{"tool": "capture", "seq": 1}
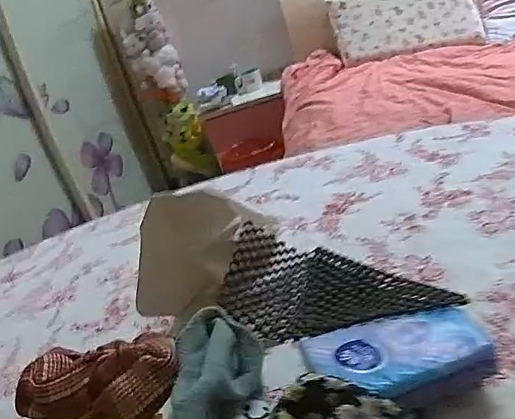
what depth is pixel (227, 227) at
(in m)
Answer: Around 0.27 meters.
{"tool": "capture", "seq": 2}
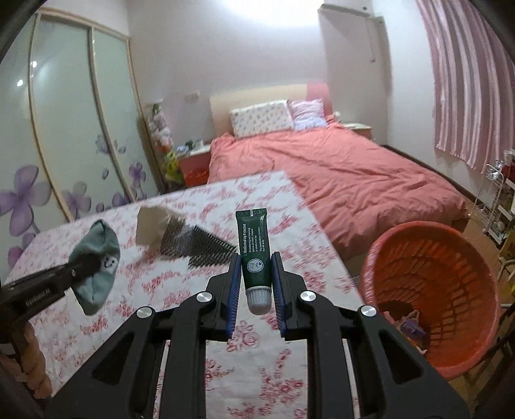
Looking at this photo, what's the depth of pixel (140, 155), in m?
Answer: Around 1.87 meters.
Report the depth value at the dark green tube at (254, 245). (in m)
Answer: Around 0.12 meters.
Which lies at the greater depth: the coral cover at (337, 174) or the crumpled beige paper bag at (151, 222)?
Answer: The coral cover.
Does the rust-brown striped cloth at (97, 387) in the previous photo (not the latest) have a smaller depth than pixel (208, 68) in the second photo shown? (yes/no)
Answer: Yes.
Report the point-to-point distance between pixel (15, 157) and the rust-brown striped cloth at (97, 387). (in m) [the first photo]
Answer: Around 1.53 meters.
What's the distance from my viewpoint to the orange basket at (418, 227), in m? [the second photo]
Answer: Around 0.27 meters.
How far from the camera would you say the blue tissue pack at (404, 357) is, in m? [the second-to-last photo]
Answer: Around 0.17 meters.
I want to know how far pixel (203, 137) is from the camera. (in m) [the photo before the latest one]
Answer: Around 2.31 meters.
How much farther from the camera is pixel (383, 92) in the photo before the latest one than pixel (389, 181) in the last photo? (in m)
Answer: 0.66 meters.
